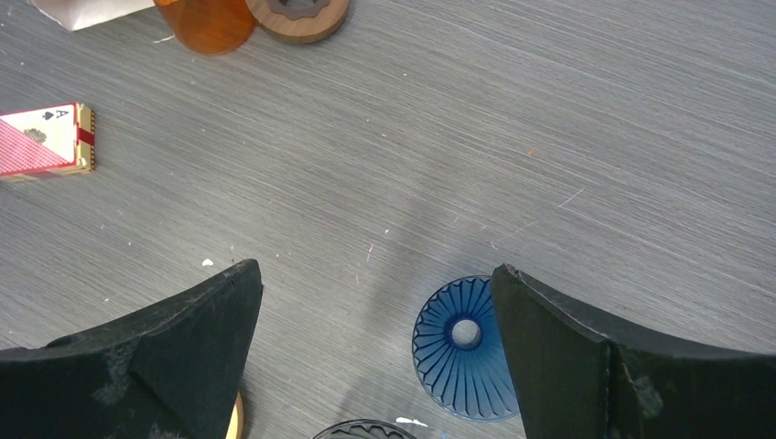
fingertips → the blue ribbed cone at (x=461, y=370) (inches): 7.5
the amber carafe at (x=211, y=23) left-right relation to gripper: left
hand lateral shift for the box at (x=47, y=134) (inches): 12.8 left
the box at (x=47, y=134) distance along gripper axis (inches): 9.1
